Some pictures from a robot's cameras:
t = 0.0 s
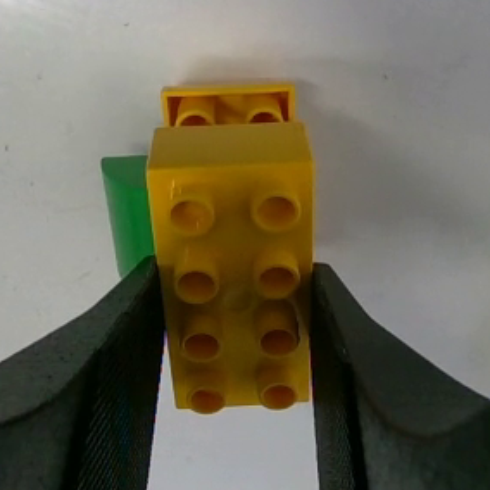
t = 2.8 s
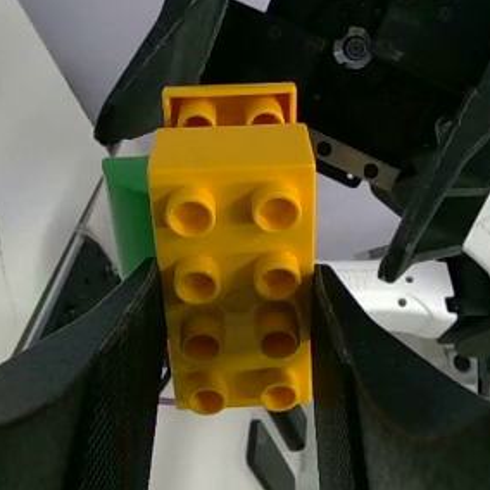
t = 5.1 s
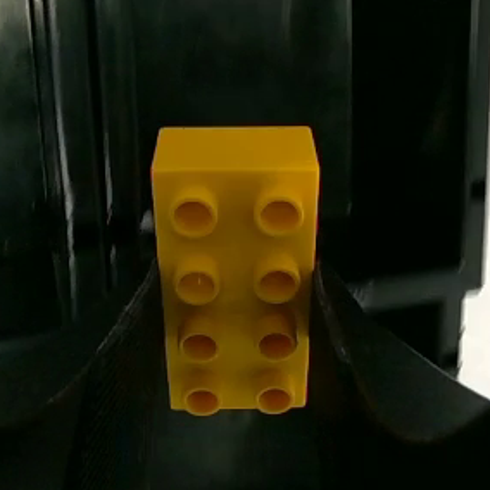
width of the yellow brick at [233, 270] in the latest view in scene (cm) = 3.0
